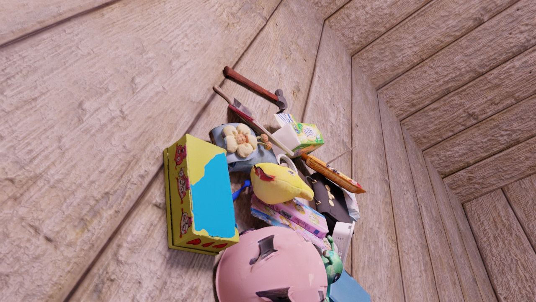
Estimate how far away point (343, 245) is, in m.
1.040
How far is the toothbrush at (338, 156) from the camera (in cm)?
127.8
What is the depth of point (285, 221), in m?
0.936
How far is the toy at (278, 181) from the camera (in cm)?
91.8
